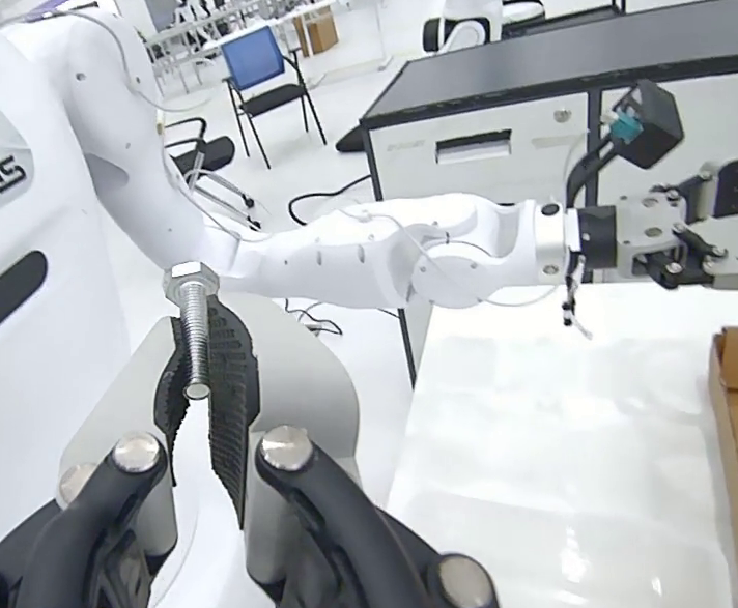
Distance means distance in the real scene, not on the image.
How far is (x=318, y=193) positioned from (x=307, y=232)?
7.498 feet

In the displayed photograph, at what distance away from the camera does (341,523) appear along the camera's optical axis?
2.91 inches

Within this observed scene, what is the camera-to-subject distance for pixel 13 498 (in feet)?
0.785

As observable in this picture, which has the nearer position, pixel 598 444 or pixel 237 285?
pixel 598 444

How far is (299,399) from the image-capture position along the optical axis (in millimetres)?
98

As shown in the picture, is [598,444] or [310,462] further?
[598,444]

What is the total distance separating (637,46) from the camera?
2.690ft

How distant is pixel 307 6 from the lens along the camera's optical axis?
157.71 inches

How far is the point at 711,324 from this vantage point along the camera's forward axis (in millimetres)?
628

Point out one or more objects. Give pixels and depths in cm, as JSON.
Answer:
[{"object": "bolt", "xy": [191, 327], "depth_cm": 11.9}]

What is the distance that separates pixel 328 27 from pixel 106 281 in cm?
468.6

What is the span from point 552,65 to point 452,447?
0.624m

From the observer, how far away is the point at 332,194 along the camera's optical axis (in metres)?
2.705

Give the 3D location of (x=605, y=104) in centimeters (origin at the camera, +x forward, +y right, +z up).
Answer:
(77.6, 31.8, 27.4)

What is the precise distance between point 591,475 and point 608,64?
0.587 m

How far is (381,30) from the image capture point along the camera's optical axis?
14.522 ft

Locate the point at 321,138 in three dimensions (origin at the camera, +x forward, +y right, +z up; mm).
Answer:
(3347, -336, 1089)

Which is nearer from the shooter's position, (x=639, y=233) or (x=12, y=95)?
(x=12, y=95)
